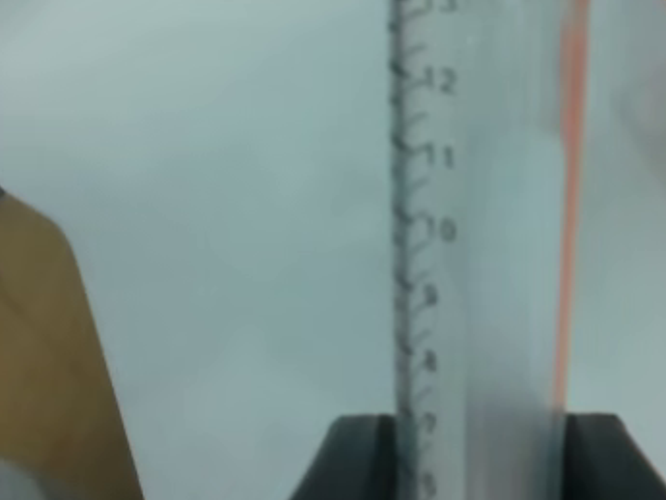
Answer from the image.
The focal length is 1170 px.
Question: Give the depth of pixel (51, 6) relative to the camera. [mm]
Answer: 491 mm.

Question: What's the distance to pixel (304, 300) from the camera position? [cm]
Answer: 39.1 cm.

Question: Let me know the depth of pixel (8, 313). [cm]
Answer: 150.1 cm.

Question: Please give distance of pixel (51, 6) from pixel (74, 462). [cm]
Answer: 41.3 cm.

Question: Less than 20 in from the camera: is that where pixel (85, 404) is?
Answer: No.

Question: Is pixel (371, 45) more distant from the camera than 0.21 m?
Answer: Yes.

